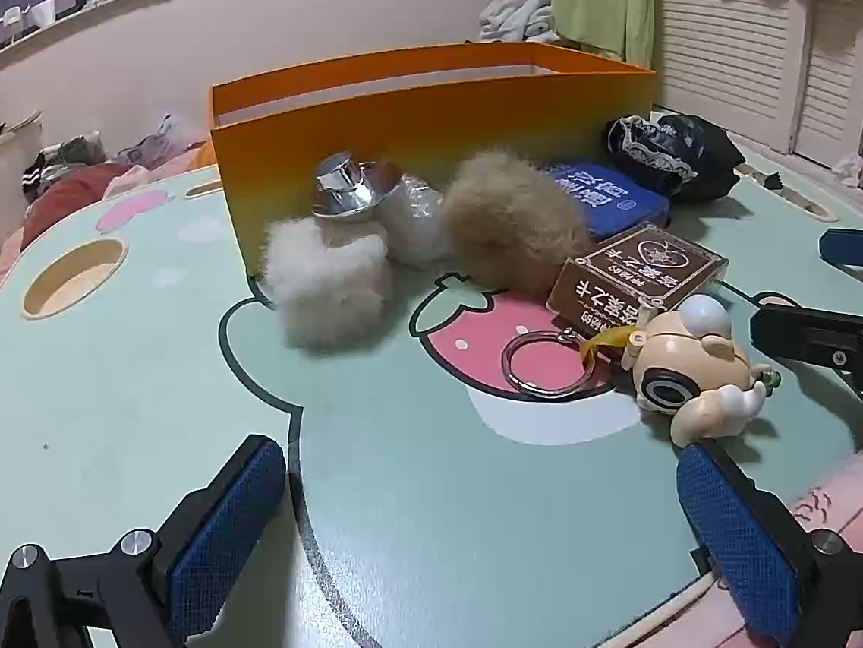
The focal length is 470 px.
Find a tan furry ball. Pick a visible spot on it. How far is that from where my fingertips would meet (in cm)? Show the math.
Where the fingertips would meet: pixel (478, 433), depth: about 13.1 cm
Tan furry ball: pixel (512, 226), depth: about 15.9 cm
Ahead = object depth - fingertip depth = 15.9 - 13.1 = 2.8 cm
Right of the fingertips: about 1.2 cm
Down from the fingertips: about -6.4 cm
Distance = sqrt(ahead^2 + right^2 + down^2) = sqrt(2.8^2 + 1.2^2 + (-6.4)^2) = 7.1 cm
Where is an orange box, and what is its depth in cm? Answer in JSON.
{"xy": [424, 109], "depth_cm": 18.4}
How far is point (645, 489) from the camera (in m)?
0.110
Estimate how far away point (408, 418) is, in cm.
13.1
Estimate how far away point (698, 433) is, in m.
0.108
